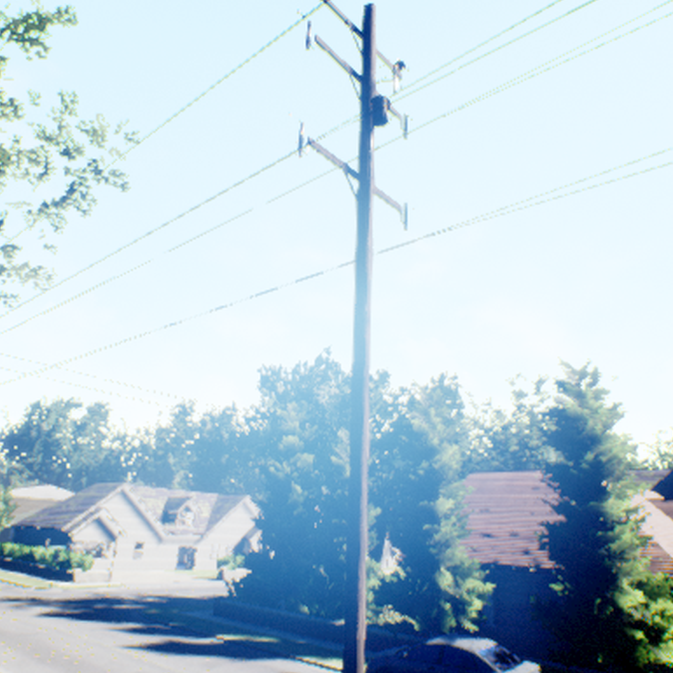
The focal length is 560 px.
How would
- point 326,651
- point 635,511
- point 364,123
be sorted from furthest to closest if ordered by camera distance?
point 326,651
point 635,511
point 364,123

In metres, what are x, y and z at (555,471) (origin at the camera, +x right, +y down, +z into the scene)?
(7.35, 4.58, 19.32)

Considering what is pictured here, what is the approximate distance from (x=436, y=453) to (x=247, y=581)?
11.3 meters

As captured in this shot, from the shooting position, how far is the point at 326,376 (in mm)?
33244

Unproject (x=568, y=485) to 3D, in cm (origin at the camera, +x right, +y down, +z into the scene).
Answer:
(786, 508, 1944)

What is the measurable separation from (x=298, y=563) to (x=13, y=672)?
13.3 metres

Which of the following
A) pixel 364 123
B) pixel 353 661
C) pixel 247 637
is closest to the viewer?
pixel 353 661

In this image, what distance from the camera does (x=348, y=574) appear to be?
19.7ft

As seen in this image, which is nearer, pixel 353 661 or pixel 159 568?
pixel 353 661

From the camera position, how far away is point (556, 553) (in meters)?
19.0

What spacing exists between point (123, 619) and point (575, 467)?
20913 millimetres

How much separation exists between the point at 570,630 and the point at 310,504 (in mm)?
13637

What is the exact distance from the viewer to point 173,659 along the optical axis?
1876 centimetres

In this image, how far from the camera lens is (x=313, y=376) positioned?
35.0 metres

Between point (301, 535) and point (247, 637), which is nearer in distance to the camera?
point (247, 637)

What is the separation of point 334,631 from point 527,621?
7.69 metres

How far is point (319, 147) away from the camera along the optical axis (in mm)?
7195

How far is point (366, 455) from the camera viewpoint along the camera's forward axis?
21.1 ft

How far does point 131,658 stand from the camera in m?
18.6

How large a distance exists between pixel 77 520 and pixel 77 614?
2450 cm

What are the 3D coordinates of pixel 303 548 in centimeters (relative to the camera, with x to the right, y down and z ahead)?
(-171, 1046, 2765)

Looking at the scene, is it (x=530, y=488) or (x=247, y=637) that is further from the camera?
(x=530, y=488)

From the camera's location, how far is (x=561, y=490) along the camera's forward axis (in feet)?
66.1
